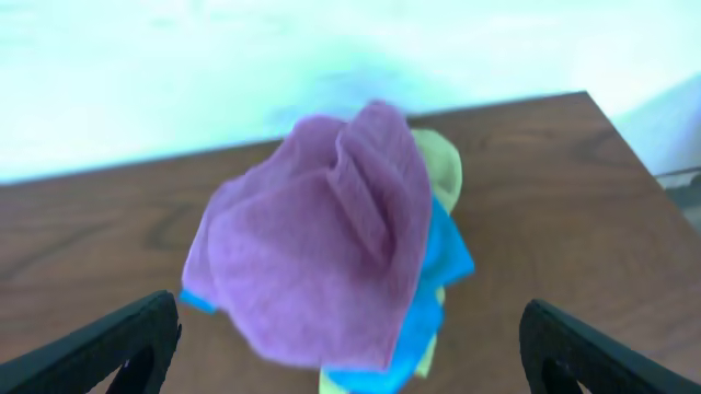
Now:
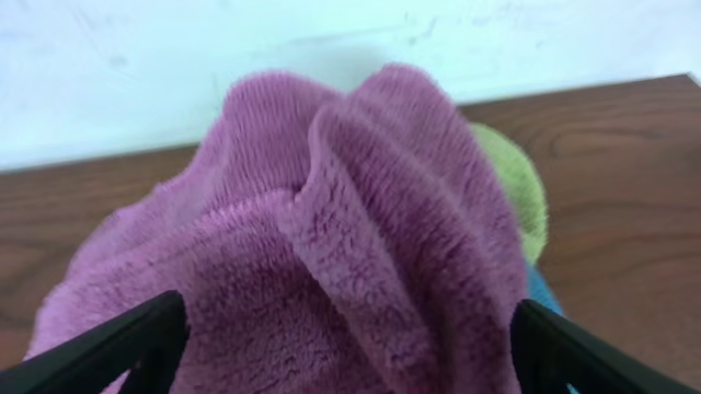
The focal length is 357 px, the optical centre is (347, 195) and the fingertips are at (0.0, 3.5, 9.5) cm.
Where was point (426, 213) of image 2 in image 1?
[384, 177]
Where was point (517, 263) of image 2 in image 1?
[426, 201]
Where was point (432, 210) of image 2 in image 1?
[386, 176]
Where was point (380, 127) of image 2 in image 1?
[366, 140]
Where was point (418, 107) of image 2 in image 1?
[387, 128]
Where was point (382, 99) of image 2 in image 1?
[369, 123]
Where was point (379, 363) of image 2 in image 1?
[364, 239]
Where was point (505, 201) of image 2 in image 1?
[425, 174]
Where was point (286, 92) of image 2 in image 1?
[323, 125]
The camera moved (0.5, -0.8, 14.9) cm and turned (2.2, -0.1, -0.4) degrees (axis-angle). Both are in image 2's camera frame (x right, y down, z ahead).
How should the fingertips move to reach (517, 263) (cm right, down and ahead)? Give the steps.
In image 1: (426, 201)
Lens distortion: small
With the camera's turn undone = (426, 201) rotated by (-2.2, 0.1, 0.4) degrees = (427, 215)
Shift in x = 427 − 517 = -90 px
Pixels from centre = 427 − 347 = 80 px
Depth = (focal length × move right − pixels from centre × move ahead) / shift = (357 × 0.5 − 80 × 14.9) / (-90) = (178.5 − 1192) / (-90) = -1013.5 / (-90) = 11.3 cm
Right of the camera = (x − centre x) × depth / focal length = (517 − 347) × 11.3 / 357 = 5.4 cm
Down from the camera = (y − centre y) × depth / focal length = (263 − 195) × 11.3 / 357 = 2.2 cm
From the fingertips = (right, down, depth) − fingertips = (5.4, 2.2, 11.3) − (0.0, 3.5, 9.5) = (5.4, -1.3, 1.8) cm
Would the fingertips close on that exact spot? no
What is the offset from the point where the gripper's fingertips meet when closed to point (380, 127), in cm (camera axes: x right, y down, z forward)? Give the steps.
In image 1: (366, 140)
Lens distortion: small
With the camera's turn undone = (366, 140) rotated by (-2.2, 0.1, 0.4) degrees = (367, 154)
Shift in y = 154 − 127 = 27 px
Pixels from centre = 154 − 195 = -41 px
Depth = (focal length × move down − pixels from centre × move ahead) / shift = (357 × (-0.8) − (-41) × 14.9) / 27 = (-285.6 − (-610.9)) / 27 = 325.3 / 27 = 12.0 cm
Right of the camera = (x − centre x) × depth / focal length = (380 − 347) × 12.0 / 357 = 1.1 cm
Down from the camera = (y − centre y) × depth / focal length = (127 − 195) × 12.0 / 357 = -2.3 cm
From the fingertips = (right, down, depth) − fingertips = (1.1, -2.3, 12.0) − (0.0, 3.5, 9.5) = (1.1, -5.8, 2.5) cm
Would the fingertips close on that exact spot? no
